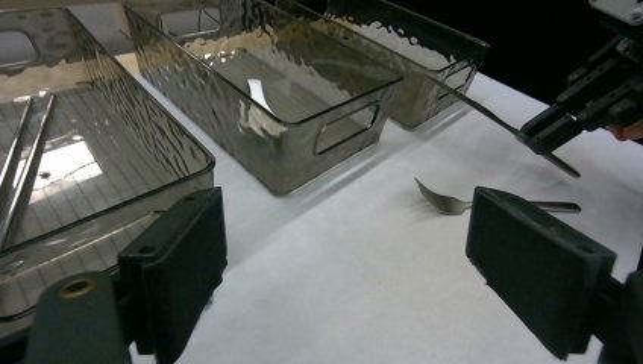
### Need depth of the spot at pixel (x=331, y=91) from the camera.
15.3 inches

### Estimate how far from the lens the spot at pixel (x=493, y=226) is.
3.3 inches

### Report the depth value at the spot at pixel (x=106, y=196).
9.8 inches

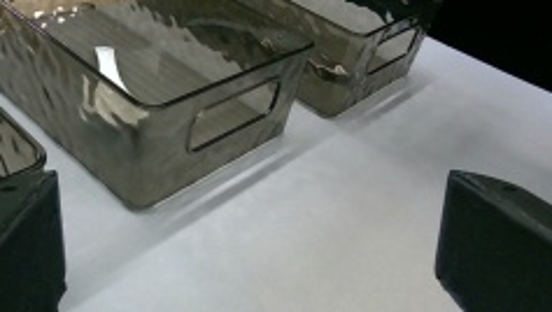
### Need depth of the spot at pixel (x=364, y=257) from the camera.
12.3 inches

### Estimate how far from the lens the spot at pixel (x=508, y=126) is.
19.3 inches

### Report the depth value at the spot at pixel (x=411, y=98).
19.3 inches

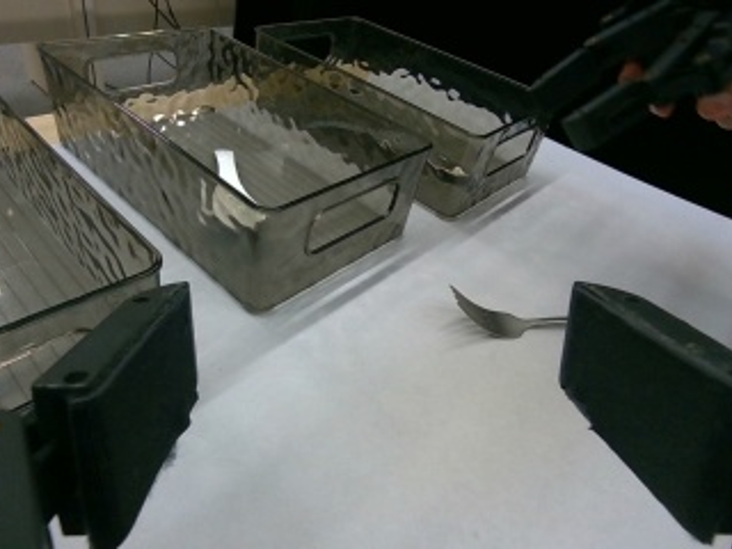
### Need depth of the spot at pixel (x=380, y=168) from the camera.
11.9 inches

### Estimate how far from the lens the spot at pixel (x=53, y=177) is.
10.2 inches

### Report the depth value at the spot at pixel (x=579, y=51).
13.0 inches

